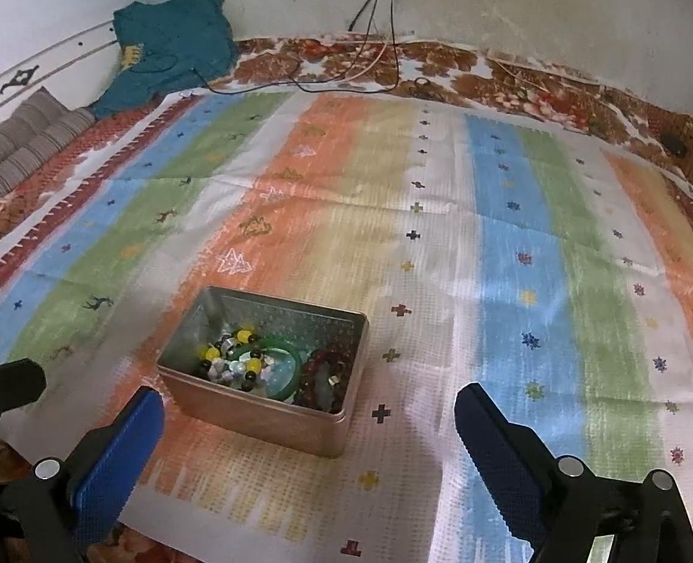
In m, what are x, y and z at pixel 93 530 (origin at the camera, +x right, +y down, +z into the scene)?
(-0.056, 0.056, 0.055)

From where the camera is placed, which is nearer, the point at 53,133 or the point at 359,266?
the point at 359,266

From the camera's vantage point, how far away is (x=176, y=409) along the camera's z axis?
27.8cm

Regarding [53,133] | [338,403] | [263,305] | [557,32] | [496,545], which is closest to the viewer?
[496,545]

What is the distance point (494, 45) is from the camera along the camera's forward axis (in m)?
0.869

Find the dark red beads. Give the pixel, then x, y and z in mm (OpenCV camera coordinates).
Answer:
(332, 371), at (-11, 73, 297)

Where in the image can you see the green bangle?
(284, 365)

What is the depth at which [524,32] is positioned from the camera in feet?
2.652

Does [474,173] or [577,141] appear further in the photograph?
[577,141]

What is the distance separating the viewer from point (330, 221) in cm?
45.5

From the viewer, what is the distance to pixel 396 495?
22.7 centimetres

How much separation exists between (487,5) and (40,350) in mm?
1237

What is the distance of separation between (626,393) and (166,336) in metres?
0.465

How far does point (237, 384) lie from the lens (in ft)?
0.947

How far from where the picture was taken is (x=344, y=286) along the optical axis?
15.19 inches

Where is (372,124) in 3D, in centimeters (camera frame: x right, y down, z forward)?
(5.2, -29.2, 64.9)

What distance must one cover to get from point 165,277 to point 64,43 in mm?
1023

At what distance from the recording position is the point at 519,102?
77.5 cm

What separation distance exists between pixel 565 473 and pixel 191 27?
1292 mm
